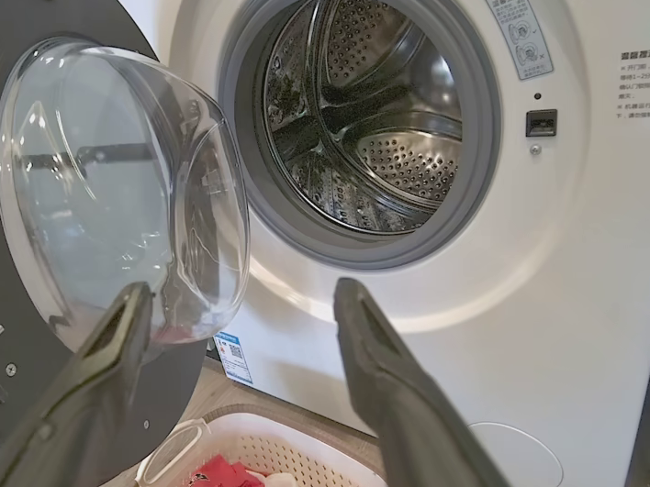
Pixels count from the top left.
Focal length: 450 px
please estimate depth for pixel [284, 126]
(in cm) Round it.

74

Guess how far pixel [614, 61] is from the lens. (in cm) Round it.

34

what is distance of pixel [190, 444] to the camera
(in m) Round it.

0.57

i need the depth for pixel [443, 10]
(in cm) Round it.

38

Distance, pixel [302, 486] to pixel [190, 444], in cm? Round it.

16

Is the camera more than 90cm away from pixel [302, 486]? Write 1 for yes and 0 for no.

0

